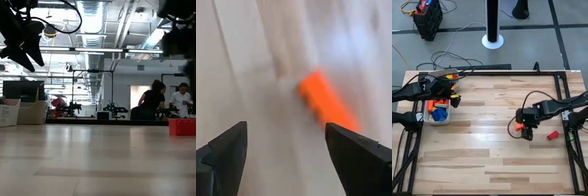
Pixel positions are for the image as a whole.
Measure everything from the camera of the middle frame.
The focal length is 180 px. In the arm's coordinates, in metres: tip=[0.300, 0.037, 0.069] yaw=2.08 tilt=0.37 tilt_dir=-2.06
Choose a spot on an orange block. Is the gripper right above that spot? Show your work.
Orange block: at (328, 103)
Going straight down, the gripper lands at: (295, 113)
Error right in the picture ~ 0.032 m
Error up in the picture ~ 0.011 m
Picture right, in the arm's axes = (cos(yaw), sin(yaw)) = (cos(2.08), sin(2.08)) = (-0.487, 0.873)
Picture up, in the arm's axes = (-sin(yaw), cos(yaw)) = (-0.873, -0.487)
Move = error right * picture right + error up * picture up = 0.032 * (-0.487, 0.873) + 0.011 * (-0.873, -0.487) = (-0.025, 0.023) m
New position = tip + move = (0.300, 0.037) + (-0.025, 0.023) = (0.275, 0.060) m
Distance to move = sqrt((-0.025)**2 + 0.023**2) = 0.034 m
Lined up (within 0.02 m)? 0.034 >= 0.02, so no
